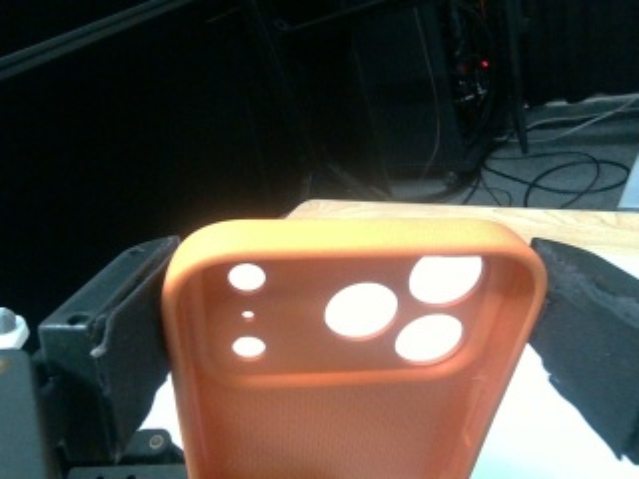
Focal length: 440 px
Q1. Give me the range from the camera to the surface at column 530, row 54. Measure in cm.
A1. 193 cm

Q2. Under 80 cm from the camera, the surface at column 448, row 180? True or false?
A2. False

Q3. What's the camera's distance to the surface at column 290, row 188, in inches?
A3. 65 in

